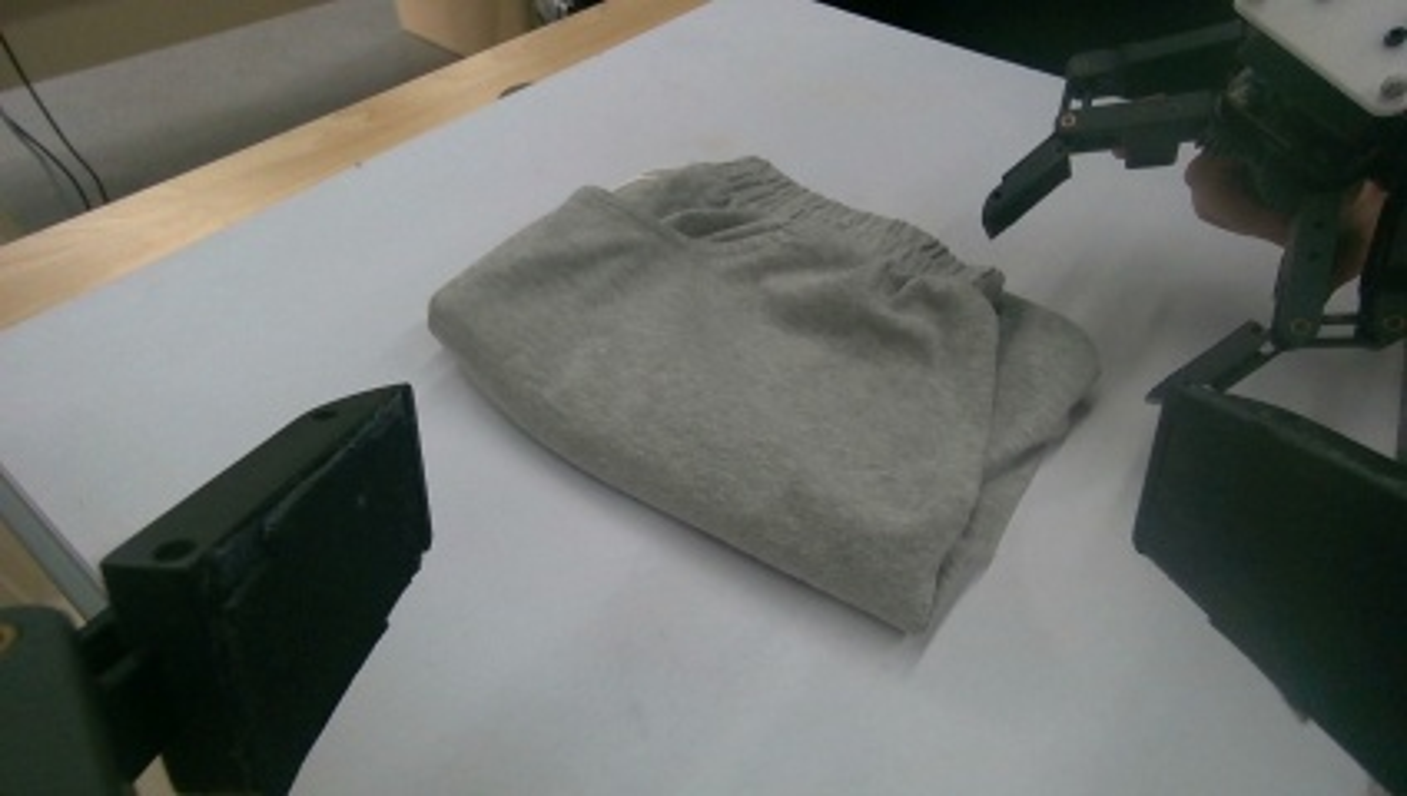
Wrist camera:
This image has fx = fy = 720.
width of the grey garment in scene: 22.3cm
